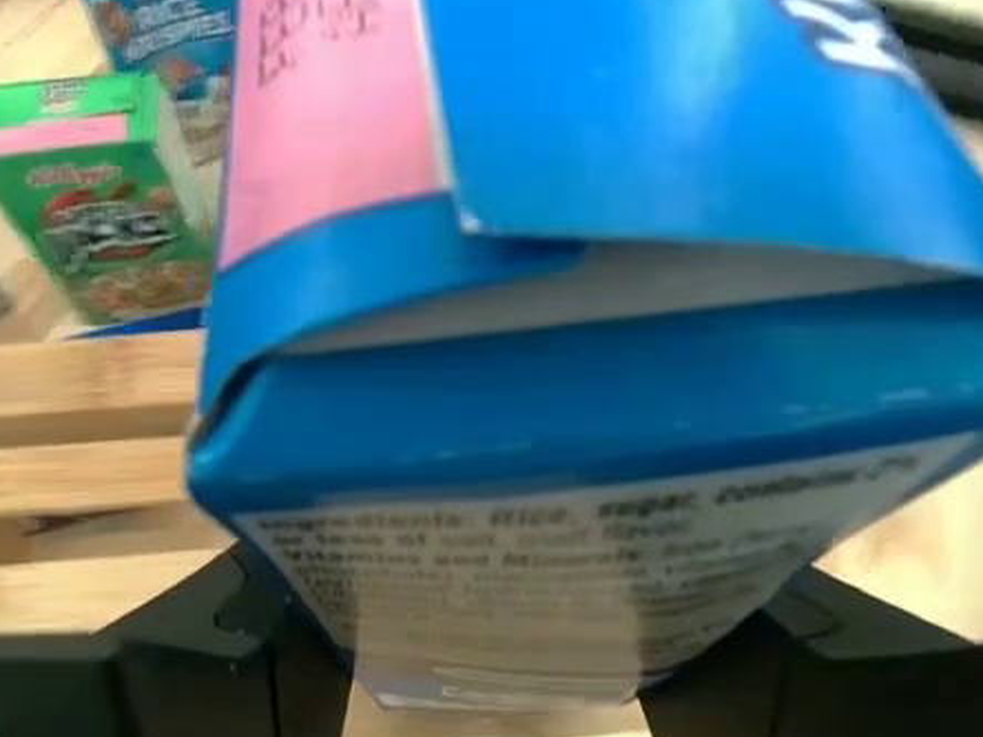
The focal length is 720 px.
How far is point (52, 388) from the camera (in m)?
0.170
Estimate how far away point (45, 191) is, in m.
0.289
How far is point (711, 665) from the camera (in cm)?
7.2
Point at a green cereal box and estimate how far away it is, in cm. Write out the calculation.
Pixel: (80, 160)
Edge pixels: (4, 213), (196, 177)
Size in pixels = sqrt((196 - 4)^2 + (213 - 177)^2) = 195 px
True size: about 7.9 cm
Depth = focal length * true size / size in pixels = 720 * 7.9 / 195 = 29.2 cm
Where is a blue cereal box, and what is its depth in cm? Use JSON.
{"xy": [164, 16], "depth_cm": 34.9}
